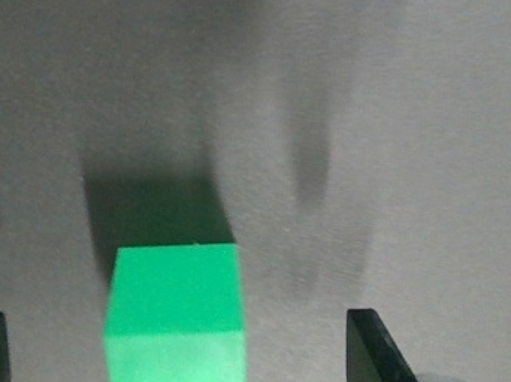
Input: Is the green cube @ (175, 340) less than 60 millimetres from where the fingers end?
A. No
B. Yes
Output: B
